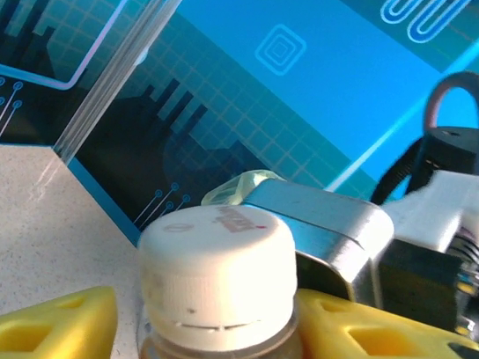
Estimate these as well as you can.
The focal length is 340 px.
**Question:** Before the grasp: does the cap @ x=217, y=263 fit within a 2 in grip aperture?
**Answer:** yep

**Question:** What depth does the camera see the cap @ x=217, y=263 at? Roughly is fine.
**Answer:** 6 cm

